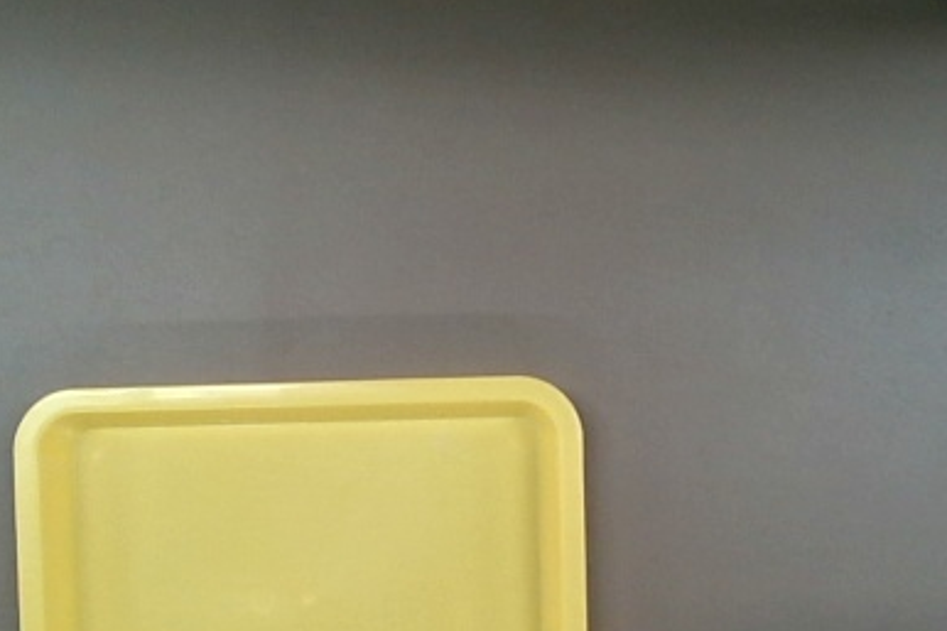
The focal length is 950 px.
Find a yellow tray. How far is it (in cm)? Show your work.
Pixel: (305, 595)
Edge pixels: (21, 614), (586, 598)
Span in the image = sqrt((586 - 21)^2 + (614 - 598)^2) = 565 px
Real span: about 33.1 cm
Distance from the camera = focal length * real span / span in the image = 950 * 33.1 / 565 = 55.7 cm
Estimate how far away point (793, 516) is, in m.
0.584
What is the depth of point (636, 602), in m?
0.584
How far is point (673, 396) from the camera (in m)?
0.583
